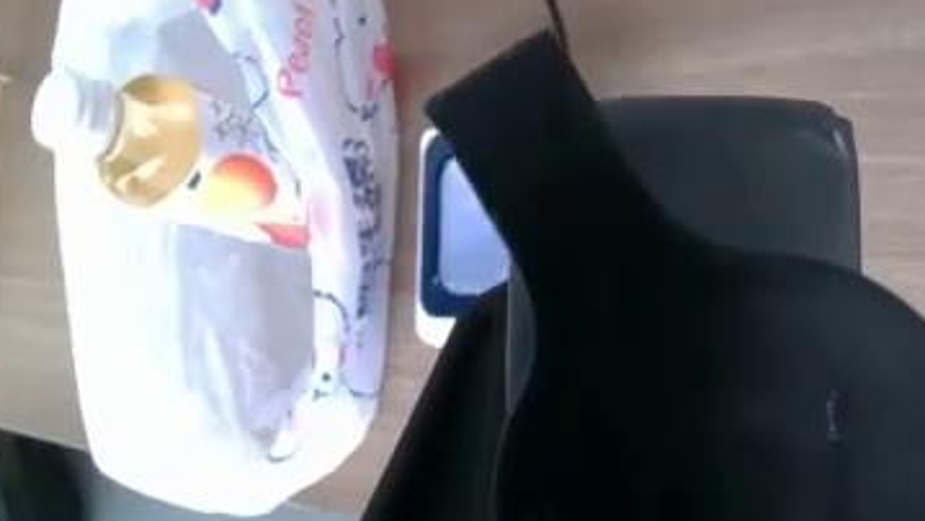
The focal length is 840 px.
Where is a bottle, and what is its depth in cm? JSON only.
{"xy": [181, 150], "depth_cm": 41.3}
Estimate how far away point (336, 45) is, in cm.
47.3
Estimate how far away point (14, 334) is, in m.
0.73
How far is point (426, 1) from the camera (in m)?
0.53
